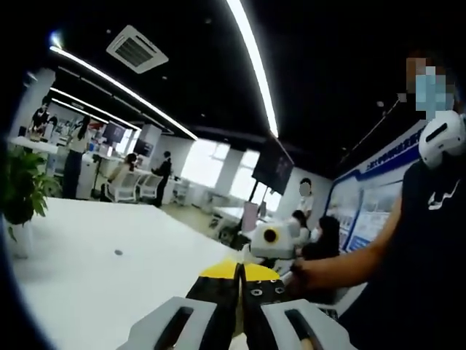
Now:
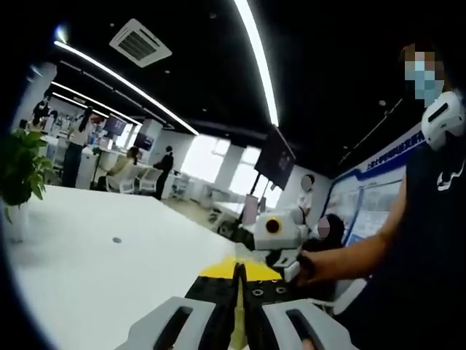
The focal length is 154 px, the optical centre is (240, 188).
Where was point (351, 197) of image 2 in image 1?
[351, 198]
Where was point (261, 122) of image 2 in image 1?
[259, 127]
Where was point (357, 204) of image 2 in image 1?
[357, 205]
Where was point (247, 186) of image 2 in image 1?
[247, 190]
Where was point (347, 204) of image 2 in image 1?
[348, 205]
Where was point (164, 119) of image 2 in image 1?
[163, 125]
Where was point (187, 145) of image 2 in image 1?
[186, 150]
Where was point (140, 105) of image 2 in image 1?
[139, 110]
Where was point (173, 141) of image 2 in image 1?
[173, 146]
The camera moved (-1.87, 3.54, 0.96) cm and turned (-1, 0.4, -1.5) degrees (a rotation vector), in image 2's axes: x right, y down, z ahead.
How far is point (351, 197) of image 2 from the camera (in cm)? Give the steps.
Match in image 1: (351, 198)
Lens distortion: too large to triangulate
Depth by eye ≈ 229.7 cm
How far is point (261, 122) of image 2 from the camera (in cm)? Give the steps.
Match in image 1: (259, 127)
Lens distortion: too large to triangulate
Depth by eye ≈ 344.8 cm
